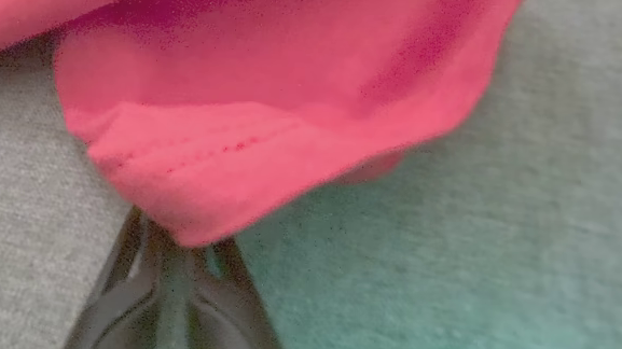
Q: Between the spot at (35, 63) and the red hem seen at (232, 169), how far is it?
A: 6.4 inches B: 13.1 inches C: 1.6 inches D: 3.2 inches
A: D
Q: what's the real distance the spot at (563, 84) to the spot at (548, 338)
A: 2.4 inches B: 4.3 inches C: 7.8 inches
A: A
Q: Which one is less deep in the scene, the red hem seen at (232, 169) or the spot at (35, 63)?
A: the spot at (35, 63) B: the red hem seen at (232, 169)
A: B
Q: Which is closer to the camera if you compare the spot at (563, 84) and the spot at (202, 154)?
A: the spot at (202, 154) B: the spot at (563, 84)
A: A
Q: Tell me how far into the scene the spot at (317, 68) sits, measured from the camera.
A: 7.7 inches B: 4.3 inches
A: B
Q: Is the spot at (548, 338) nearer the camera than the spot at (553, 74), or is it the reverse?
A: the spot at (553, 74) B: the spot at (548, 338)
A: B
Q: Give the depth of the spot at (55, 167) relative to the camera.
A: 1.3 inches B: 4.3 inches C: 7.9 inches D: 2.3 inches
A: B
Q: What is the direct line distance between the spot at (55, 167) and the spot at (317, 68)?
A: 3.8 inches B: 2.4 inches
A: B
